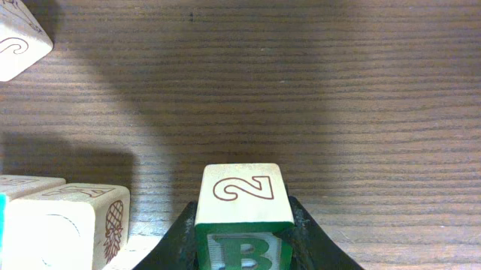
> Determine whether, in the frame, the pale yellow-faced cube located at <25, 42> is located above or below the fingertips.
Above
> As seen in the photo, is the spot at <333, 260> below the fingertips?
Yes
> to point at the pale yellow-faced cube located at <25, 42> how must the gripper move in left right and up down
Left 88 millimeters, up 64 millimeters
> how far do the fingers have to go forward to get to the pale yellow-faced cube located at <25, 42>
35 millimeters
